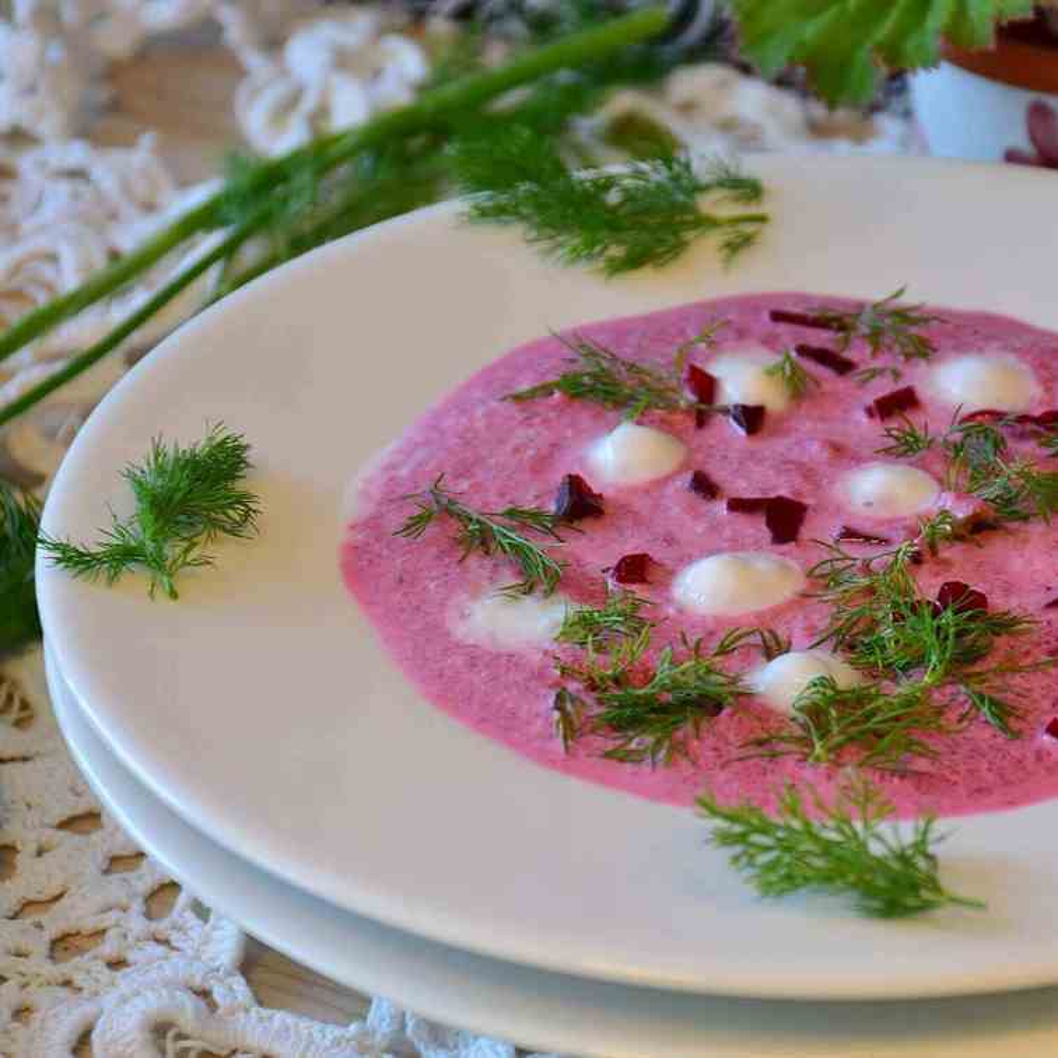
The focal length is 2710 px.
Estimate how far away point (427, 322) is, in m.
0.52
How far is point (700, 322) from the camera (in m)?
0.52
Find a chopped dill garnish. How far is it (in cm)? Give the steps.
Location: (602, 203)
Edges: (459, 178), (764, 223)
Apparent size = sqrt((764 - 459)^2 + (223 - 178)^2) = 308 px
Actual size ≈ 6.2 cm
Distance = focal length * actual size / apparent size = 2710 * 6.2 / 308 = 54.6 cm
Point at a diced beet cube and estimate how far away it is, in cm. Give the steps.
Location: (803, 319)
Edges: (769, 314), (841, 326)
Apparent size = sqrt((841 - 769)^2 + (326 - 314)^2) = 73 px
Actual size ≈ 1.4 cm
Distance = focal length * actual size / apparent size = 2710 * 1.4 / 73 = 52.0 cm
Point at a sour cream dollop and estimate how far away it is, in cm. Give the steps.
Location: (736, 582)
Edges: (672, 589), (803, 575)
Apparent size = sqrt((803 - 672)^2 + (589 - 575)^2) = 132 px
Actual size ≈ 2.2 cm
Distance = focal length * actual size / apparent size = 2710 * 2.2 / 132 = 45.2 cm
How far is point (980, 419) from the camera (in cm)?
48.8
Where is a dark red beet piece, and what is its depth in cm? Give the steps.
Location: (774, 514)
Edges: (731, 498), (802, 524)
Apparent size = sqrt((802 - 731)^2 + (524 - 498)^2) = 76 px
Actual size ≈ 1.3 cm
Distance = focal length * actual size / apparent size = 2710 * 1.3 / 76 = 46.4 cm
